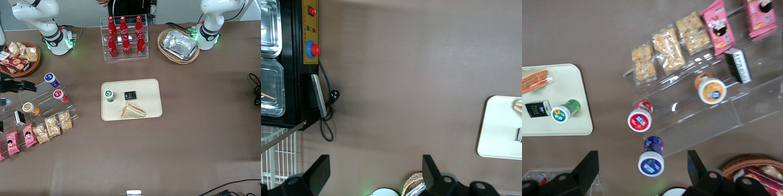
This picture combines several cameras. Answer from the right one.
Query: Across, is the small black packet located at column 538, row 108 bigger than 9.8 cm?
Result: No.
